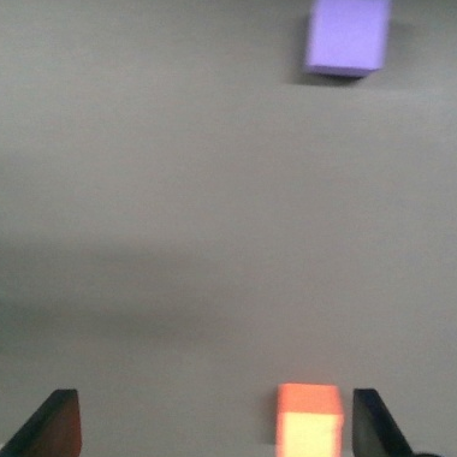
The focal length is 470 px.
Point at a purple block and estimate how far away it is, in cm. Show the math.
Location: (348, 25)
Endpoints: (309, 31), (386, 39)
Apparent size = sqrt((386 - 309)^2 + (39 - 31)^2) = 77 px
Actual size ≈ 6.9 cm
Distance = focal length * actual size / apparent size = 470 * 6.9 / 77 = 42.1 cm
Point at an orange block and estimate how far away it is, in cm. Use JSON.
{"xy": [310, 416], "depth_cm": 50.0}
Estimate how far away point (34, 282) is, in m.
0.558
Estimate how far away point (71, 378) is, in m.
0.582
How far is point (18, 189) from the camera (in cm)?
53.4
